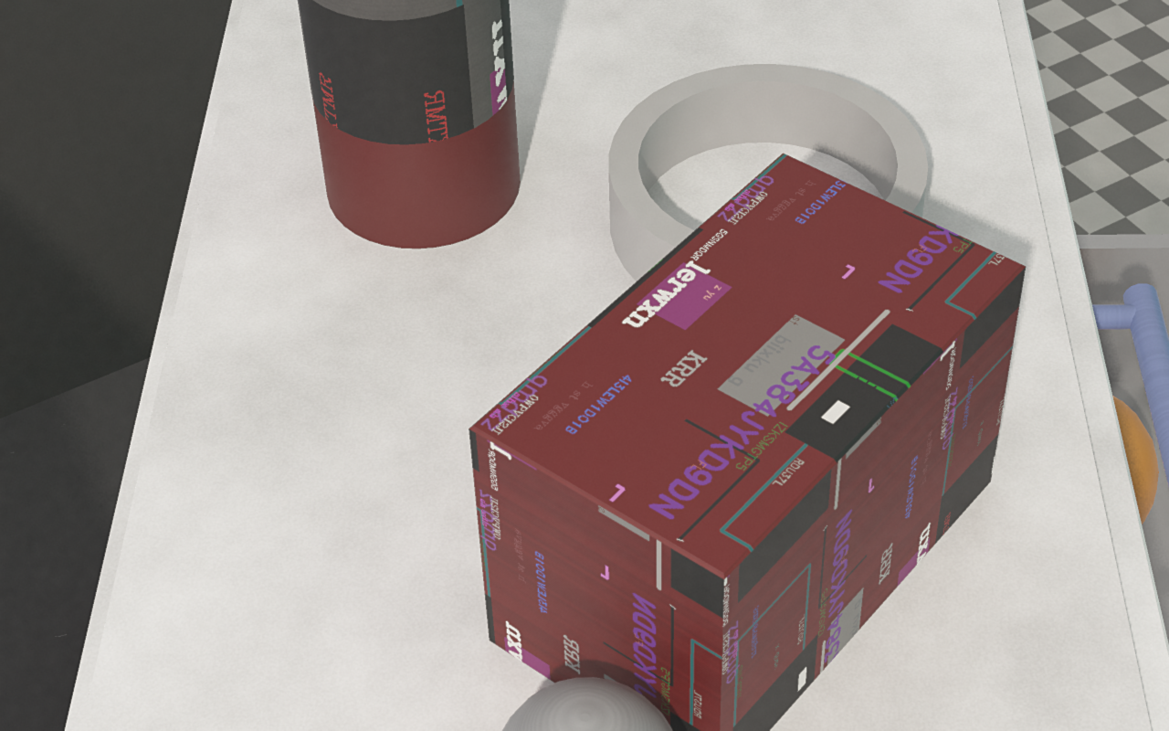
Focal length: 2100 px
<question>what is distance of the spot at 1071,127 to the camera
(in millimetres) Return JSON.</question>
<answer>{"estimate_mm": 2595}</answer>
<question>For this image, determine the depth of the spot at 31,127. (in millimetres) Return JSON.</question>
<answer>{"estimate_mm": 1186}</answer>
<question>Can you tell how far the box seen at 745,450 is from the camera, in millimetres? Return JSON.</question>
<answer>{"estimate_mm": 462}</answer>
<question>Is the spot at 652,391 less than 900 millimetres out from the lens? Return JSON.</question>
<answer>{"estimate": true}</answer>
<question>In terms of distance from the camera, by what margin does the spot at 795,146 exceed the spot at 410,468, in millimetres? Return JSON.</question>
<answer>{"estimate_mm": 92}</answer>
